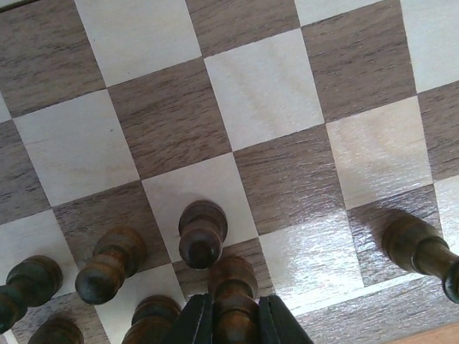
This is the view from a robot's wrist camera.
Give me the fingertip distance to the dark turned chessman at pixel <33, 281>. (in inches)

Something like 2.5 in.

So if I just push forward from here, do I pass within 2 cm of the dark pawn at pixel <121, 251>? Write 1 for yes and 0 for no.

0

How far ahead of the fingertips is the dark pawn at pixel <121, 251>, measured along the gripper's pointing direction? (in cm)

It's 1.1 cm.

